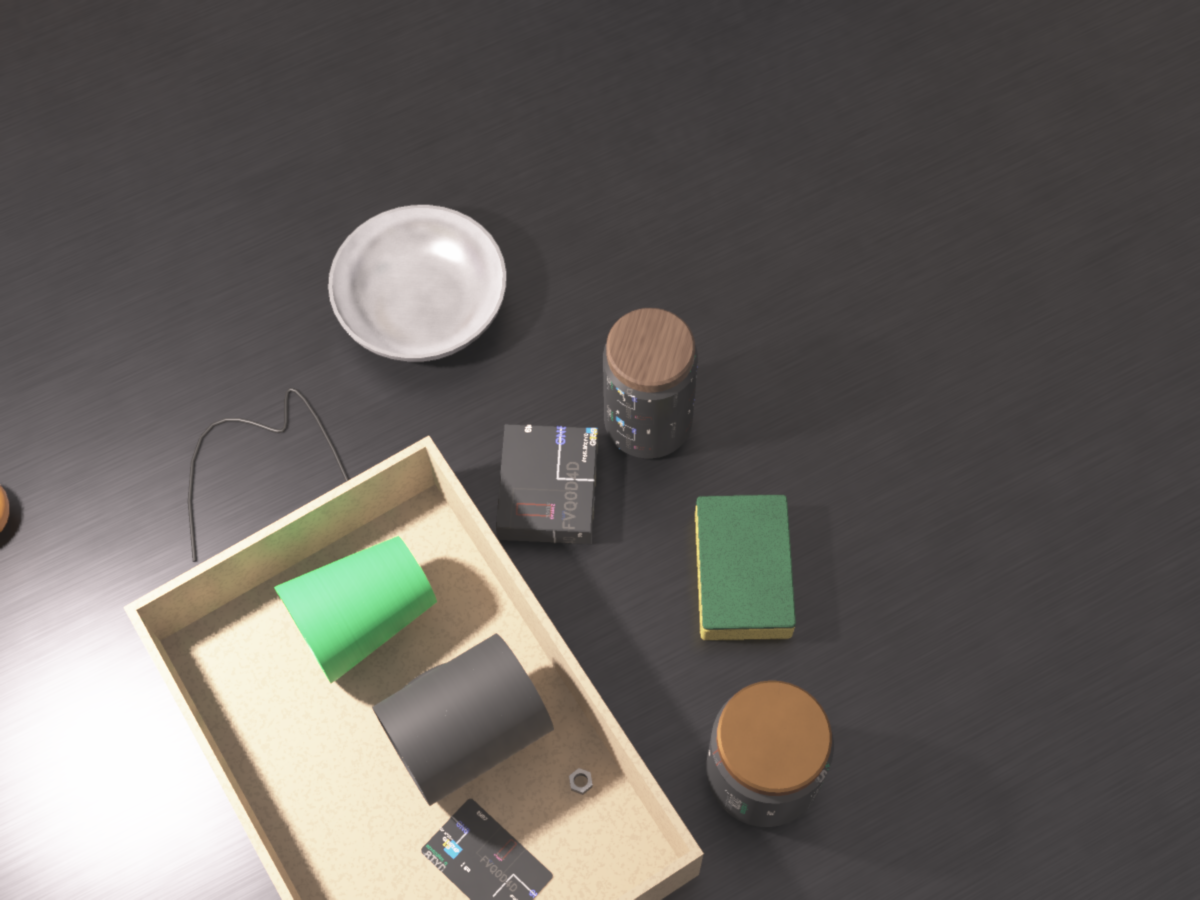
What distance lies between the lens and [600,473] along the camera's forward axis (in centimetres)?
135.2

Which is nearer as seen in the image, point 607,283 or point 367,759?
point 367,759

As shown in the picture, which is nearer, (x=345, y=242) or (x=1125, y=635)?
(x=1125, y=635)

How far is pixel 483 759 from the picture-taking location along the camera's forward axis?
1.181 meters

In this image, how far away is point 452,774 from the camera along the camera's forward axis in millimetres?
1173

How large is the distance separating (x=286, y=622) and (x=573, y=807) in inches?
10.55

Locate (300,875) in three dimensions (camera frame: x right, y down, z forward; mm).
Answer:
(-219, 311, 1214)

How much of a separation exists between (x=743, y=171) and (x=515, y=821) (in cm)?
60.7

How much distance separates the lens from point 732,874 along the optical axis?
3.983 ft

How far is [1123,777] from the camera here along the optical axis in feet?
4.072

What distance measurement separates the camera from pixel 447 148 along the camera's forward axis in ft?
4.885

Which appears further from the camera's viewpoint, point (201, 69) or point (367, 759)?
point (201, 69)

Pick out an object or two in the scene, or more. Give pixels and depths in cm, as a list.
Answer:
- mug (463, 718): 116.9 cm
- box (547, 484): 131.9 cm

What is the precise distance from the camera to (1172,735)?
1254 mm

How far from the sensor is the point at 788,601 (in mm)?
1271

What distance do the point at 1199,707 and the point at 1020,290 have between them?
38.0 cm

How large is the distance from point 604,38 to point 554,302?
0.285 metres

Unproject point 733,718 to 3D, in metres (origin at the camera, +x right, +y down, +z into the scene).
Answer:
(0.093, 0.187, 1.160)
